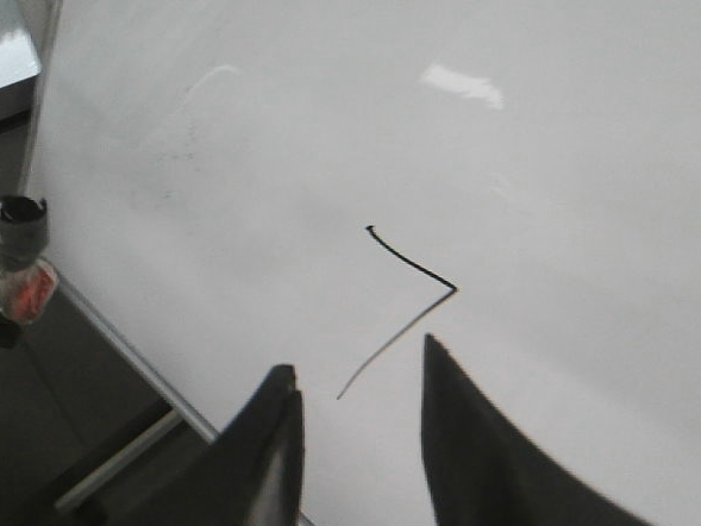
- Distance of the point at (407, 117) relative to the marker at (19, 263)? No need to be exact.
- 28 cm.
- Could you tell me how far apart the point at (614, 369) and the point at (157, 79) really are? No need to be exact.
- 51 cm.
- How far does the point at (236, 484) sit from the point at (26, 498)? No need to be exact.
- 134 cm.
